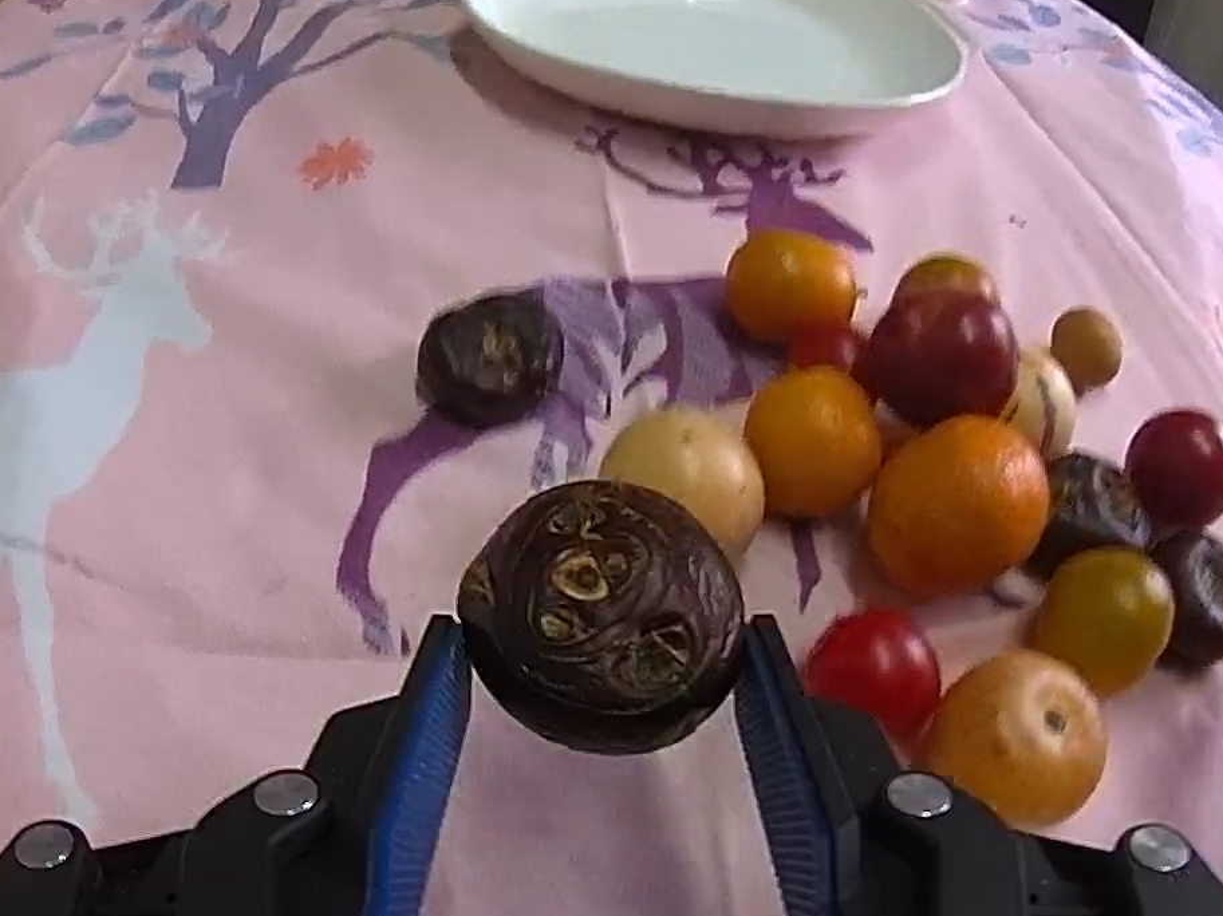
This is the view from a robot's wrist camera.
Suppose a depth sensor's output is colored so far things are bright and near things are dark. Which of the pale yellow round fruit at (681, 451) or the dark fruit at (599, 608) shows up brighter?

the pale yellow round fruit

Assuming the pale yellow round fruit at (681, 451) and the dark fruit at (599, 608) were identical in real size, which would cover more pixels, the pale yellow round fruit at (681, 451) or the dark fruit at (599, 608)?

the dark fruit

